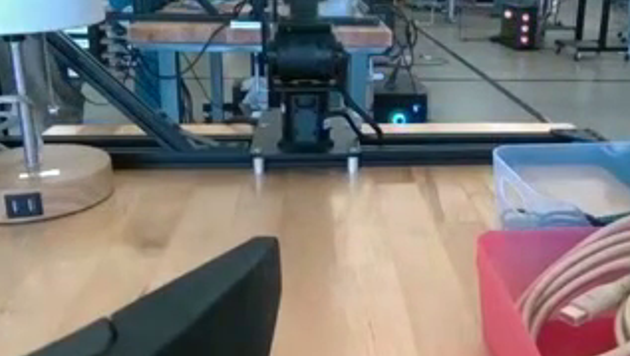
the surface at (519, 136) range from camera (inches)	32.6
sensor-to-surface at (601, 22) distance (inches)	195.6
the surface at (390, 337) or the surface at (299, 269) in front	surface at (390, 337)
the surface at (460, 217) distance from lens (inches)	24.8
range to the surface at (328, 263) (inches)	21.5
